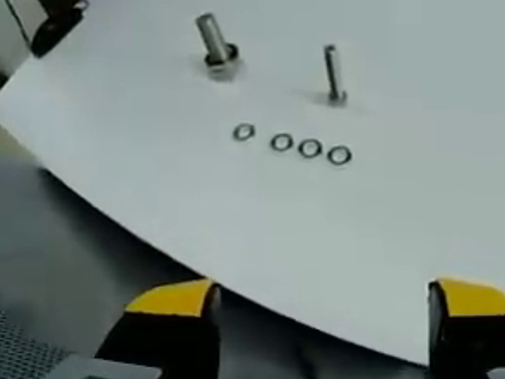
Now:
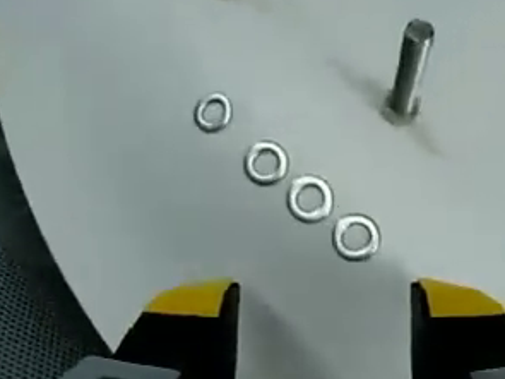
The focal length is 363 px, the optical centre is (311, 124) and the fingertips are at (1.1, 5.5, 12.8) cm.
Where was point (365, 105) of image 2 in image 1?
[318, 104]
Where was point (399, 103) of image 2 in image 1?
[335, 94]
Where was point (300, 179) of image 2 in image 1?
[299, 140]
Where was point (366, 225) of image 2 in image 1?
[338, 149]
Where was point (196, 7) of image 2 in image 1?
[209, 91]
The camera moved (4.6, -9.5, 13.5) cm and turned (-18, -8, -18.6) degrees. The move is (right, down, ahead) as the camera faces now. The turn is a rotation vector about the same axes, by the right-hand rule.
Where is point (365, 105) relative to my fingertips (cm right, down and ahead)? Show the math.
Same point in image 1: (318, 104)
Lens distortion: small
With the camera's turn undone = (318, 104) rotated by (18, 8, 18.6) degrees = (397, -3)
Parallax in y = -3 - 105 = -108 px
Pixels from centre = -3 - 124 = -127 px
Depth = (focal length * move down - pixels from centre * move ahead) / parallax = (363 * (-9.5) - (-127) * 13.5) / (-108) = (-3448.5 - (-1714.5)) / (-108) = -1734 / (-108) = 16.1 cm
Right of the camera = (x - centre x) * depth / focal length = (365 - 311) * 16.1 / 363 = 2.4 cm
Down from the camera = (y - centre y) * depth / focal length = (105 - 124) * 16.1 / 363 = -0.8 cm
Offset = (right, down, depth) - fingertips = (2.4, -0.8, 16.1) - (1.1, 5.5, 12.8) = (1.3, -6.3, 3.3) cm
If I closed now, would that point be between the fingertips? no
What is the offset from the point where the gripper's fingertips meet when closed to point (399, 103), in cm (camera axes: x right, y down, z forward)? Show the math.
Same point in image 1: (335, 94)
Lens distortion: small
With the camera's turn undone = (335, 94) rotated by (18, 8, 18.6) degrees = (419, -9)
Parallax in y = -9 - 103 = -112 px
Pixels from centre = -9 - 124 = -133 px
Depth = (focal length * move down - pixels from centre * move ahead) / parallax = (363 * (-9.5) - (-133) * 13.5) / (-112) = (-3448.5 - (-1795.5)) / (-112) = -1653 / (-112) = 14.8 cm
Right of the camera = (x - centre x) * depth / focal length = (399 - 311) * 14.8 / 363 = 3.6 cm
Down from the camera = (y - centre y) * depth / focal length = (103 - 124) * 14.8 / 363 = -0.9 cm
Offset = (right, down, depth) - fingertips = (3.6, -0.9, 14.8) - (1.1, 5.5, 12.8) = (2.5, -6.4, 2.0) cm
If I closed now, would that point be between the fingertips? no
